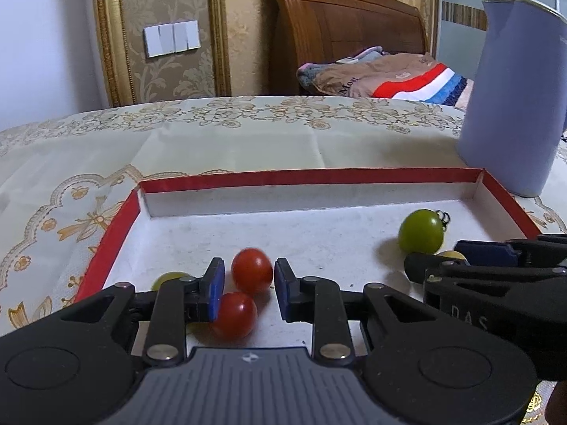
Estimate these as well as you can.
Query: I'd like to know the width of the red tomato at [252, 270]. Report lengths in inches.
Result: 0.9 in
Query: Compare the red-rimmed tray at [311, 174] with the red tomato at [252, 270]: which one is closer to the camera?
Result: the red tomato
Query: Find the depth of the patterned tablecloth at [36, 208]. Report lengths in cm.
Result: 25.7 cm
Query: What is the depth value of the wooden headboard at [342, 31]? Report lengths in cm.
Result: 117.0 cm
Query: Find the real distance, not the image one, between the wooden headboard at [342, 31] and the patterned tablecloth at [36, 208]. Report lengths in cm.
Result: 137.0 cm
